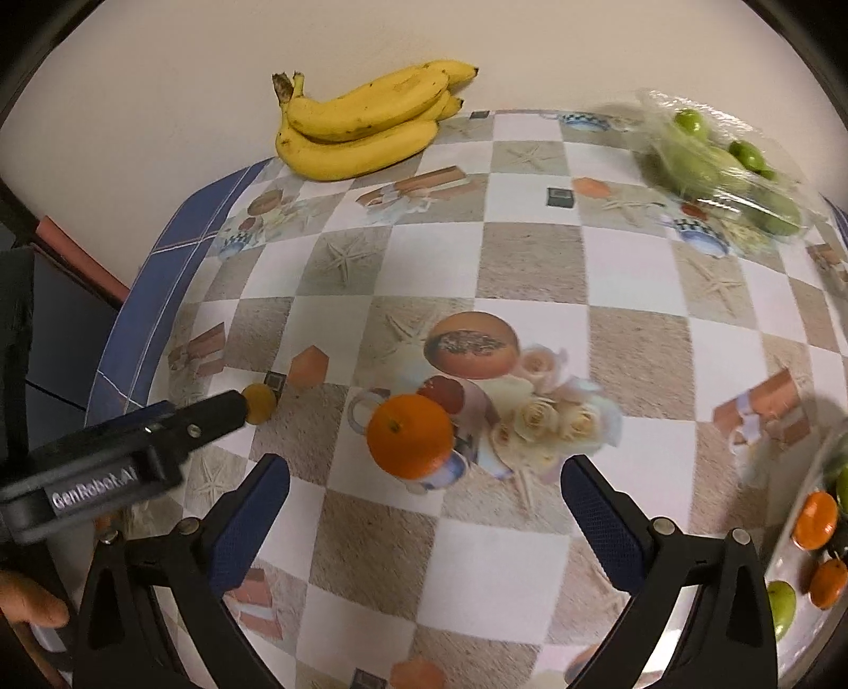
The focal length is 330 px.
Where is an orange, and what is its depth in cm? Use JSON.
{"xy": [411, 431], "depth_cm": 13.6}
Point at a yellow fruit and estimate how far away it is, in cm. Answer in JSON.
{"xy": [354, 115], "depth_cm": 22.2}
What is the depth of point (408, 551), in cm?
14.6
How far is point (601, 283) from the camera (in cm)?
16.7
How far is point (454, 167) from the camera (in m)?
0.241
